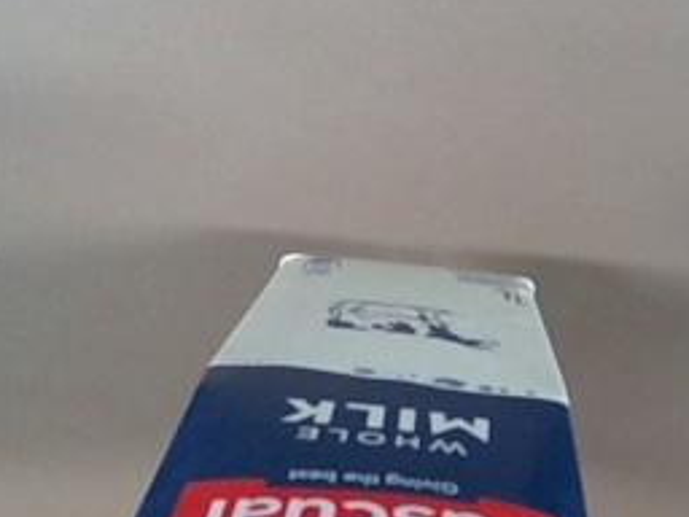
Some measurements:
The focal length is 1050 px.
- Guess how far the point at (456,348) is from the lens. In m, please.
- 0.214m
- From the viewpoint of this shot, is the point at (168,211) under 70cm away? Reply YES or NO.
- YES
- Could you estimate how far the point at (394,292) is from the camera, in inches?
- 9.6in
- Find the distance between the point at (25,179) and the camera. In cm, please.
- 41.2cm
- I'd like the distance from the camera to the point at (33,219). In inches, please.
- 16.3in
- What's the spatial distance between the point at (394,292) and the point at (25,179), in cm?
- 21.7cm
